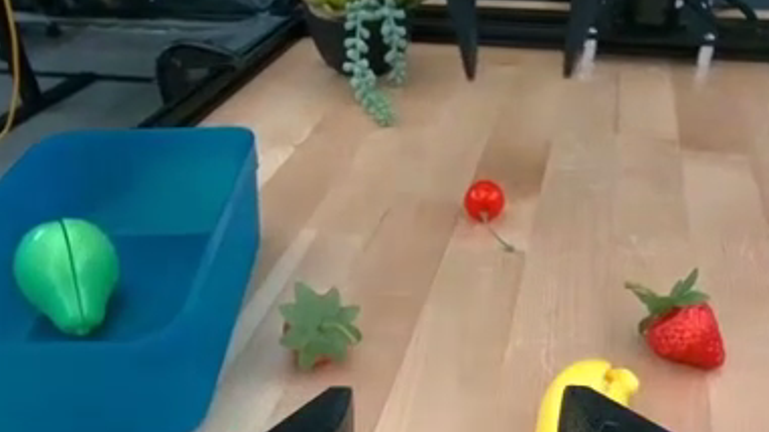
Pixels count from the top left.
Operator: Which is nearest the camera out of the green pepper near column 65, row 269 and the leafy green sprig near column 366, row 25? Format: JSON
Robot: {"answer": "green pepper"}
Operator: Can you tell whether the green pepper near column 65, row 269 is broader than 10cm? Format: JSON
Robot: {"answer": false}
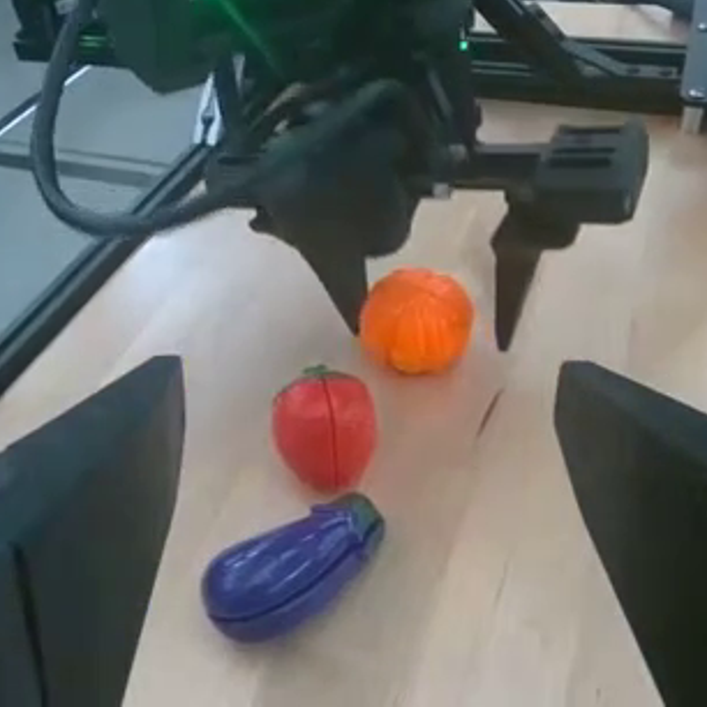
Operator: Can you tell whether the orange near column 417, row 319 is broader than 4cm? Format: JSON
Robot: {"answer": true}
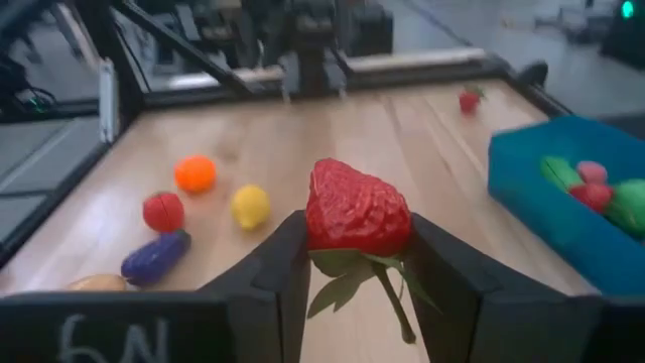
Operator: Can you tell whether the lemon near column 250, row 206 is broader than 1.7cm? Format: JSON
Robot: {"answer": true}
